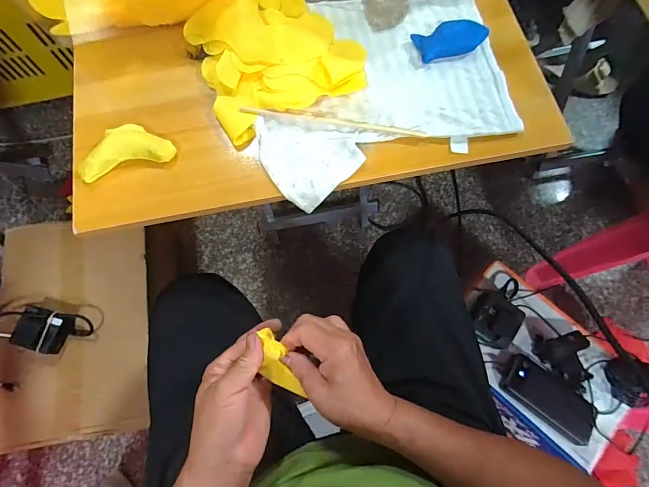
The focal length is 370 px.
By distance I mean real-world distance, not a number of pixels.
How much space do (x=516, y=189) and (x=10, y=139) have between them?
54.21 inches

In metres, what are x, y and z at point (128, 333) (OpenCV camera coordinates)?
(-0.373, 0.172, 0.705)

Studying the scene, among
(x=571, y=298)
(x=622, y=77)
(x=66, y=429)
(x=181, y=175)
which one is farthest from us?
(x=622, y=77)

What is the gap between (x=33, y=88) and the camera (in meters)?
1.02

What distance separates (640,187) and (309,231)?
76.1 cm

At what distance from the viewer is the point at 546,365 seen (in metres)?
0.66

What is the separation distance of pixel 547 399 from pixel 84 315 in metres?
0.84

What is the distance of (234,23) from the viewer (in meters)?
0.47

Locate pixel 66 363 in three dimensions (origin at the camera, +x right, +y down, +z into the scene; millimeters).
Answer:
(-469, 218, 673)

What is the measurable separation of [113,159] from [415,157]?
1.176 ft

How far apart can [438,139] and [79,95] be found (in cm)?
45.5

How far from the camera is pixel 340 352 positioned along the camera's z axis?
31.2 cm

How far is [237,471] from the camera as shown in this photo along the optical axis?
295 mm

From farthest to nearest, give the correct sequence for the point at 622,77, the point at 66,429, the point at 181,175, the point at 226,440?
the point at 622,77, the point at 66,429, the point at 181,175, the point at 226,440

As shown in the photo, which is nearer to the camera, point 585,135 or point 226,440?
point 226,440

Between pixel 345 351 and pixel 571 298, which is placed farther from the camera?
pixel 571 298

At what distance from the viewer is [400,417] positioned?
0.32 metres

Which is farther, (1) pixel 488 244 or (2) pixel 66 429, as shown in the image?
(1) pixel 488 244

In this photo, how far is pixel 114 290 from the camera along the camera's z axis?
71.4 centimetres

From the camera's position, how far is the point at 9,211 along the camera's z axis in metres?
0.97

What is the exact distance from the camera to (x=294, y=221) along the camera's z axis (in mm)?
947

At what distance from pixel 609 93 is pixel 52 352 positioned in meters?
1.50

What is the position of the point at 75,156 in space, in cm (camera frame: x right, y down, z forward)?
(-30.2, -10.6, 44.9)
